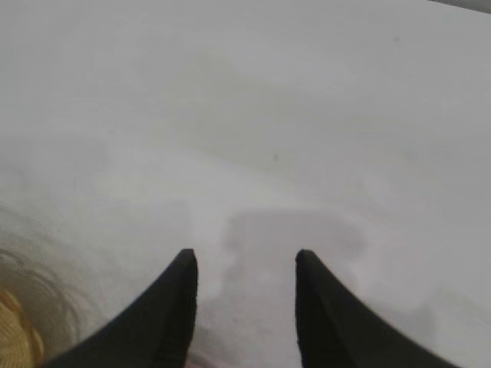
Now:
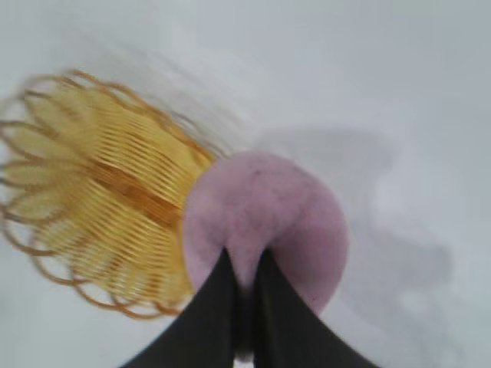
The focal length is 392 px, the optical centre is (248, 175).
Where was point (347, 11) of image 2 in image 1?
[132, 139]
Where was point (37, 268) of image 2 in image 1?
out of view
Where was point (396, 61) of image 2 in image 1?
[181, 172]
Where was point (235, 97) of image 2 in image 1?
[43, 235]
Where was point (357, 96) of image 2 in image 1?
[154, 209]
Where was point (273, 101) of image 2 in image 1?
[80, 230]
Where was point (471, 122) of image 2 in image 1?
[253, 210]
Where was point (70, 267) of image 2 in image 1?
out of view
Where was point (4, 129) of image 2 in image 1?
out of view
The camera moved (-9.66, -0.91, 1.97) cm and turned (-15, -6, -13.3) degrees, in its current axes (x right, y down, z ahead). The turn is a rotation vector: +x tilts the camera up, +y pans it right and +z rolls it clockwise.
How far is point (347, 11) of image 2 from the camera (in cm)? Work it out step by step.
Same point in image 1: (132, 139)
Lens distortion: small
Without the rotation = (132, 139) rotated by (15, 6, 13.3) degrees = (193, 11)
Disparity in x = 193 - 347 = -154 px
Pixels from centre = 193 - 248 = -55 px
Depth = (focal length · move right - pixels from centre · move ahead) / disparity = (392 · (-9.66) - (-55) · 1.97) / (-154) = (-3786.72 - (-108.35)) / (-154) = -3678.37 / (-154) = 23.9 cm
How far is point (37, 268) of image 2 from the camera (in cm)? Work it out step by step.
Same point in image 1: out of view, so can't triangulate
Estimated depth ≈ 27.7 cm
